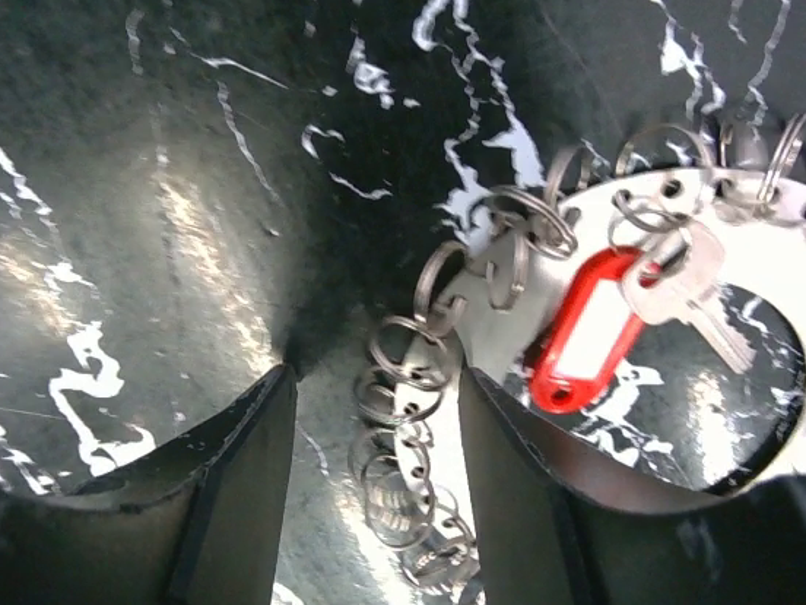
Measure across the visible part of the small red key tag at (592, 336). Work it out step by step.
True span ≈ 4.7 cm
Opposite edges: (556, 413), (634, 248)
Span in pixels = √((634 - 556)² + (413 - 248)²) = 183 px
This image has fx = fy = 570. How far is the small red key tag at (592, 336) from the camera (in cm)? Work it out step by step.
Distance from the camera = focal length · true span / span in pixels = 570 · 4.7 / 183 = 14.6 cm
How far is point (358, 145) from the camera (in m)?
0.127
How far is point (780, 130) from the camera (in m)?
0.126
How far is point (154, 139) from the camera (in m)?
0.126
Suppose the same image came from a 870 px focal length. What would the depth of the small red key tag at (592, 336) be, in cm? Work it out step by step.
Distance from the camera = focal length · true span / span in pixels = 870 · 4.7 / 183 = 22.3 cm
